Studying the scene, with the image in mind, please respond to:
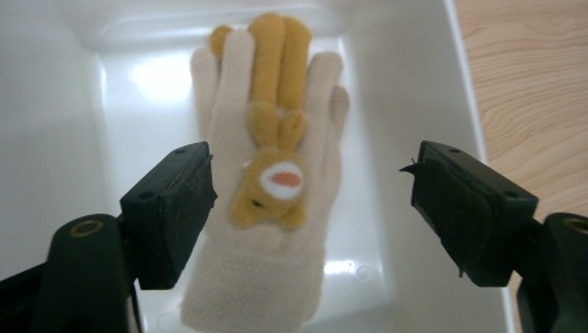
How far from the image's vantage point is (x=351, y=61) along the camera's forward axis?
230 millimetres

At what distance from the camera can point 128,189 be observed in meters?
0.195

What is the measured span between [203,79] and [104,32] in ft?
0.250

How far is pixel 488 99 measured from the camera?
0.251 meters

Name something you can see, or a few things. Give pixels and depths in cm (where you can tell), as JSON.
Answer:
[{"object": "cream glove", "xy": [243, 292], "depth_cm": 16.5}, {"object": "mustard-yellow plush animal", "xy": [273, 175], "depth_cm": 16.4}, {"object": "tray", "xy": [418, 104]}]

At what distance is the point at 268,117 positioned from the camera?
173mm

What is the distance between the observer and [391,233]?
0.221 meters

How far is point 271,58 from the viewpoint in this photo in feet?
0.584

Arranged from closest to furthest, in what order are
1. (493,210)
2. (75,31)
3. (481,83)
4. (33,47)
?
(493,210) < (33,47) < (75,31) < (481,83)

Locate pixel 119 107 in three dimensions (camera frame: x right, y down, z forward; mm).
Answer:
(-115, -39, 197)

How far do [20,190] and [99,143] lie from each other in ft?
0.202

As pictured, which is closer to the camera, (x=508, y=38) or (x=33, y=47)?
(x=33, y=47)

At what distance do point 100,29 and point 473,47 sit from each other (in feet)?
0.932

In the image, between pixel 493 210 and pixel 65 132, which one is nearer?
pixel 493 210

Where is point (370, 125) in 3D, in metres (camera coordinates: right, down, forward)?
(0.058, -0.031, 0.229)

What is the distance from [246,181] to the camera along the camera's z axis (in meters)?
0.166

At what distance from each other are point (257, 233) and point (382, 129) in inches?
4.87

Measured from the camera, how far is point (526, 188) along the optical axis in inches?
9.97
